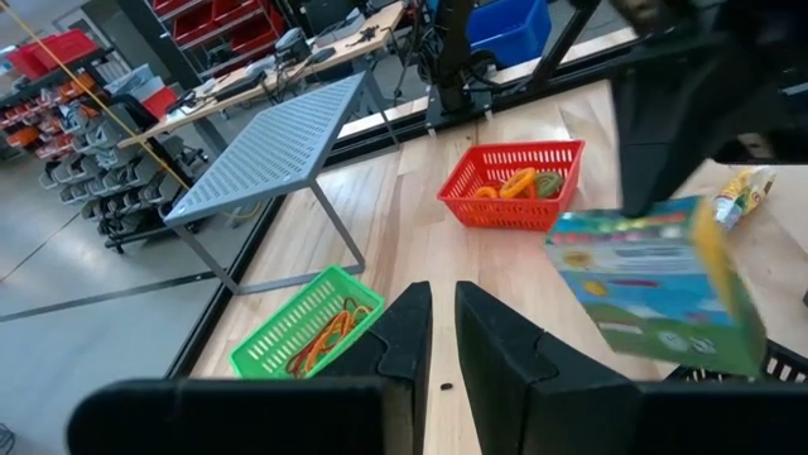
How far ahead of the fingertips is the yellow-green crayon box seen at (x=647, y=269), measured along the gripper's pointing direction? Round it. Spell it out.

Eight centimetres

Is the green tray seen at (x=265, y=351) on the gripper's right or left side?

Left

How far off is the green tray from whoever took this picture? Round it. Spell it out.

Forty-six centimetres

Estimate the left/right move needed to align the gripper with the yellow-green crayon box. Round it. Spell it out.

Right ten centimetres

